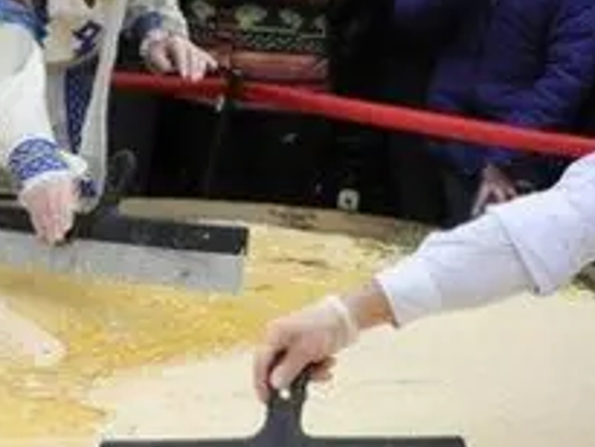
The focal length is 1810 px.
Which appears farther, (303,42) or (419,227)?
(303,42)

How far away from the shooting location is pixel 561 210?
2513mm

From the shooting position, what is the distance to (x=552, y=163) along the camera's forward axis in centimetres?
423

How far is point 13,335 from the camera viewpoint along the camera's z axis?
281cm

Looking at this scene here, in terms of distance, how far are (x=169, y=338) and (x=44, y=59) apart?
0.62 m

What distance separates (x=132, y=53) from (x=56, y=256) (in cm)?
134

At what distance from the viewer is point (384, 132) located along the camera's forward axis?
15.3 ft

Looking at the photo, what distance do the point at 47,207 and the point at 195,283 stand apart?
33cm

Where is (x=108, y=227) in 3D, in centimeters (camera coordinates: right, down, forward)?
(-32, 1, 308)

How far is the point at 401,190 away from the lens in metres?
4.55

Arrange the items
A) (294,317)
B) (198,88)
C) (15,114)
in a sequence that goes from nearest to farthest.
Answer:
(294,317) < (15,114) < (198,88)

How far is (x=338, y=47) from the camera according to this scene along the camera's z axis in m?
4.57

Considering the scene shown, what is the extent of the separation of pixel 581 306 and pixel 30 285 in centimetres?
91

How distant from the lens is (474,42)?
4219mm

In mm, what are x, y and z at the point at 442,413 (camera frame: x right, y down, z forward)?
(203, 268, 2593)

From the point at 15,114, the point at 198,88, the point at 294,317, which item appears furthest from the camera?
the point at 198,88

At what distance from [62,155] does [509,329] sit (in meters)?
0.76

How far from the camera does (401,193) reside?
4554mm

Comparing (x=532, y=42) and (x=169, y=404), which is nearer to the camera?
(x=169, y=404)

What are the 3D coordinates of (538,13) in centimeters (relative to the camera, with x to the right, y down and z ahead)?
(53, -47, 411)

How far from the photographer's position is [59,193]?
2812mm

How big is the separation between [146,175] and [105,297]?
5.30 ft
